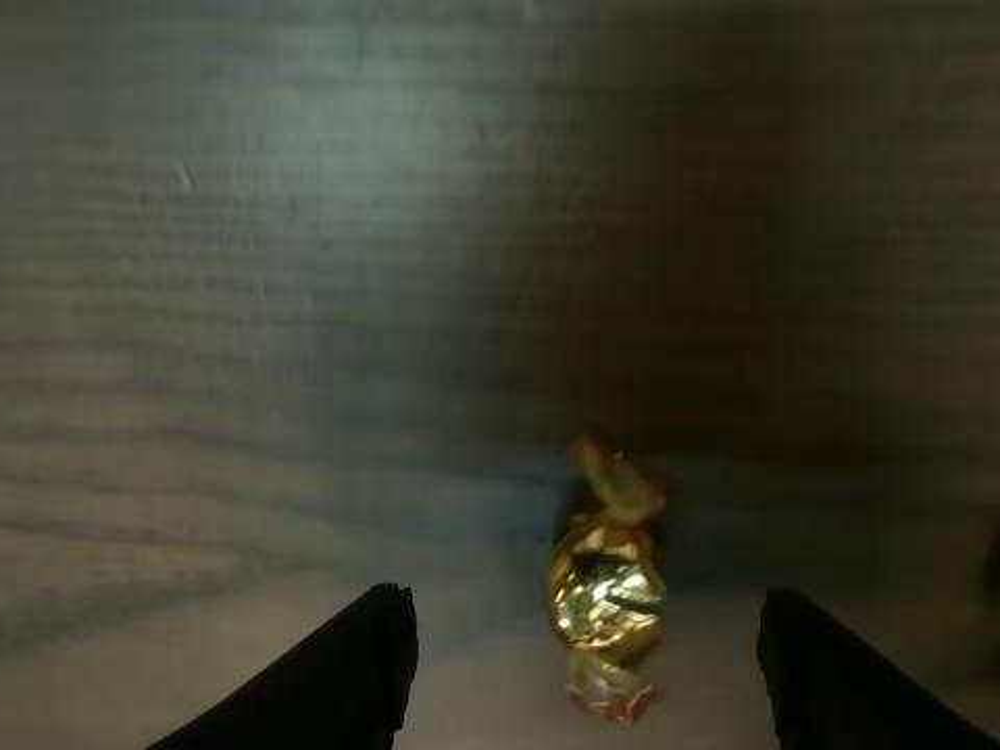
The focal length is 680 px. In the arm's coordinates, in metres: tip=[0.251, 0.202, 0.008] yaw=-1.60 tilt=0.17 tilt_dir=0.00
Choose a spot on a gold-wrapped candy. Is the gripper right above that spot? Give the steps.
Gold-wrapped candy: pixel (605, 582)
Where the gripper would land: (600, 534)
Gap right in the picture ≈ 0.001 m
Gap up in the picture ≈ -0.008 m
Picture right, in the arm's axes = (cos(yaw), sin(yaw)) = (cos(-1.60), sin(-1.60)) = (-0.029, -1.000)
Picture up, in the arm's axes = (-sin(yaw), cos(yaw)) = (1.000, -0.029)
Move = gap right * picture right + gap up * picture up = 0.001 * (-0.029, -1.000) + (-0.008) * (1.000, -0.029) = (-0.008, -0.001) m
New position = tip + move = (0.251, 0.202) + (-0.008, -0.001) = (0.243, 0.201) m
Length of the move = sqrt((-0.008)^2 + (-0.001)^2) = 0.008 m
Lined up (within 0.02 m)? 0.008 < 0.02, so yes
